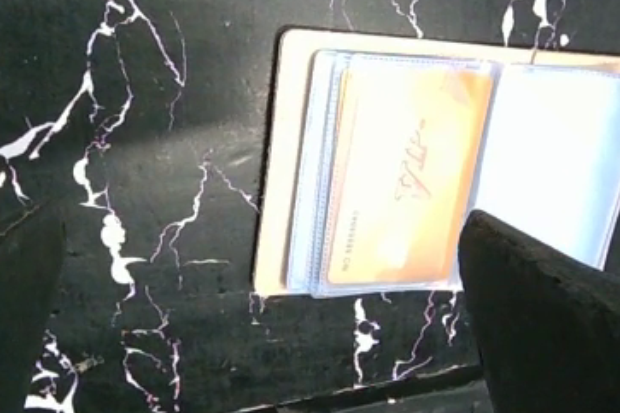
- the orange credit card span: 8.6 cm
